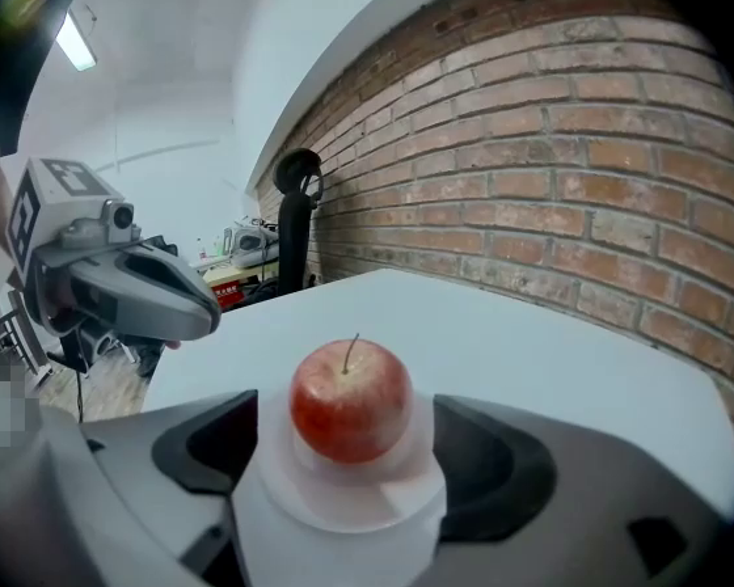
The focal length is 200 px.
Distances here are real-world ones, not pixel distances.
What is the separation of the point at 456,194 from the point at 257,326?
49.0 cm

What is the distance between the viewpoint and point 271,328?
0.32 m

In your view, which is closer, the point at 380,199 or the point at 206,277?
the point at 380,199

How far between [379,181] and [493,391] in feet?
1.95

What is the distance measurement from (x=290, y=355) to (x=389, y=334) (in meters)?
0.14

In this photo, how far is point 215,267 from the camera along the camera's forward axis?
3.805ft

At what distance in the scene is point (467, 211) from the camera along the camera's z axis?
0.39 m

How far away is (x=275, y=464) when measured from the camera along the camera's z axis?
0.12 meters

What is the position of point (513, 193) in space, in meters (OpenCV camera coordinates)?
(0.276, -0.188, 0.309)

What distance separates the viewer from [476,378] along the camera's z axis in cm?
19.7

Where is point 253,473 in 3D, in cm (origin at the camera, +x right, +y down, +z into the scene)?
(-8.6, 14.1, 10.5)

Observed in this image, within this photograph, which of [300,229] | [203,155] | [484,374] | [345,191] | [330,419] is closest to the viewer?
[330,419]

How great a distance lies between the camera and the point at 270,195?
150.1cm

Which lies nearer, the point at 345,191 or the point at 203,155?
the point at 345,191

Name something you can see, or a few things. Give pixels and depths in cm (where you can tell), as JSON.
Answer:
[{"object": "brick wall", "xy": [564, 218]}, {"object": "apple", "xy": [351, 401], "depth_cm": 8.8}, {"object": "plate", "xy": [354, 506]}]

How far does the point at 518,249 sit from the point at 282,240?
0.57 metres

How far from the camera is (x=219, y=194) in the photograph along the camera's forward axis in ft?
5.70

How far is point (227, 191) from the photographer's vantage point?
5.851 ft
